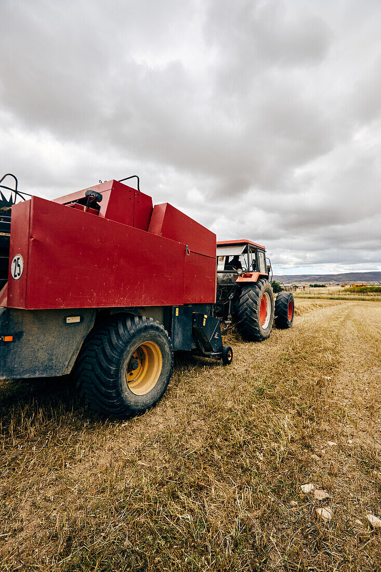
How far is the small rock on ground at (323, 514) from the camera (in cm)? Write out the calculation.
Edge pixels: (315, 511), (332, 511)
Actual size ≈ 8.8 cm
Size in the image = 332 - 315 = 17 px
Focal length ≈ 270 px
Distance from the camera = focal length × actual size / size in the image = 270 × 8.8 / 17 = 139.8 cm
